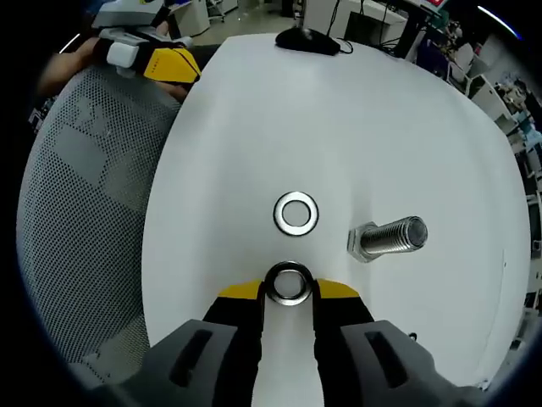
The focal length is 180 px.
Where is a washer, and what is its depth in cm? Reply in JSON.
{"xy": [292, 197], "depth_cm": 14.4}
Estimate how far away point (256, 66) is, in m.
0.201
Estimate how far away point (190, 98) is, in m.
0.184
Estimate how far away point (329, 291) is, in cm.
9.1
